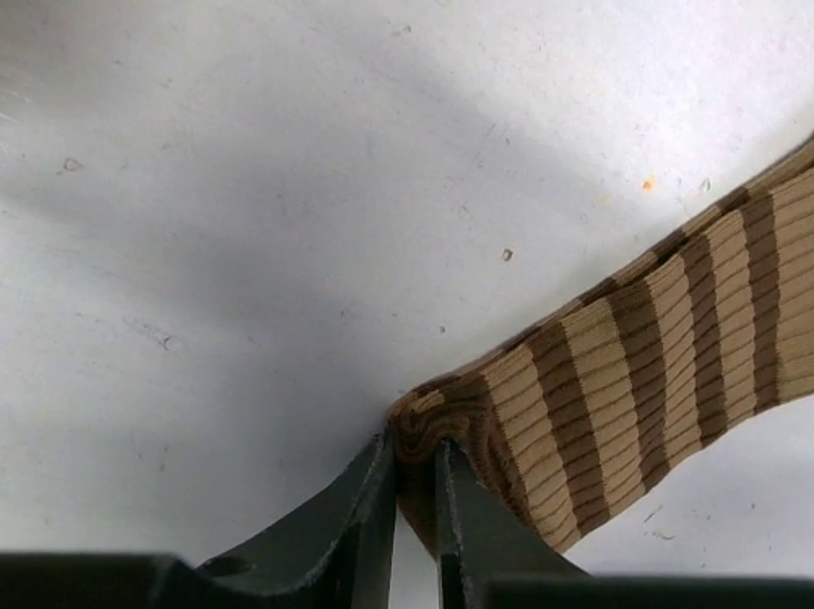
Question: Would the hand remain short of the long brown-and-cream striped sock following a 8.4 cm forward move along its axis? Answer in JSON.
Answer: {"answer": false}

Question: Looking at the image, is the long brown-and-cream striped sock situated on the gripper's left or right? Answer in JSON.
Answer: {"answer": "right"}

